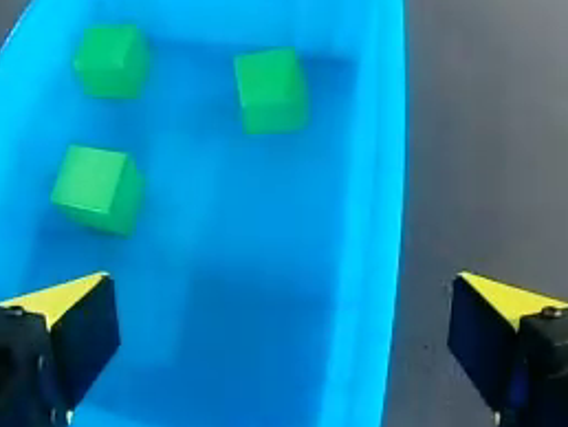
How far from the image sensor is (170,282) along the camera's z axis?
0.20 m

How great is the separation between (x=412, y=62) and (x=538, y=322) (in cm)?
20.4

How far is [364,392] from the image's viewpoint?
122 millimetres

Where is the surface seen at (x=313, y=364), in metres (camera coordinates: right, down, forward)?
(0.012, 0.064, 0.190)

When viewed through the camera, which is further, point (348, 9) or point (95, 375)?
point (348, 9)

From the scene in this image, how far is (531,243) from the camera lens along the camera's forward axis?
0.686 ft

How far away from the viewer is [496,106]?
238mm

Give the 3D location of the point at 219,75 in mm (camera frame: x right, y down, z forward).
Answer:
(-36, -73, 242)

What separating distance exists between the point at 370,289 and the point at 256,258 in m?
0.08

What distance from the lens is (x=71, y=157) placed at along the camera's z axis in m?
0.20

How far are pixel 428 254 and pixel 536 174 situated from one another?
0.08 m

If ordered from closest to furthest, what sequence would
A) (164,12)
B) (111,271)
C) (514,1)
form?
(111,271)
(164,12)
(514,1)

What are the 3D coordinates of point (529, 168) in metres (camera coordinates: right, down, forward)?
(0.130, -0.019, 0.224)

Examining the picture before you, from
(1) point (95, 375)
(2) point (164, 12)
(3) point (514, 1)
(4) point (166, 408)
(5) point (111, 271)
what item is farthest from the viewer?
(3) point (514, 1)

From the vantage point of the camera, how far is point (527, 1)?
0.27 metres

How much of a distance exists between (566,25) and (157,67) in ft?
0.90

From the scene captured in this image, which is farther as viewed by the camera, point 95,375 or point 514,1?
point 514,1

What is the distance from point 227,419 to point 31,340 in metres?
0.13

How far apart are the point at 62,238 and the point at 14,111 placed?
2.58 inches

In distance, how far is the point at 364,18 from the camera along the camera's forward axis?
0.21 meters

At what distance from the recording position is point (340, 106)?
0.23 meters

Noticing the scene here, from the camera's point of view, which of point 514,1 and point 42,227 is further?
point 514,1

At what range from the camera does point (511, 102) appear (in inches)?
9.38
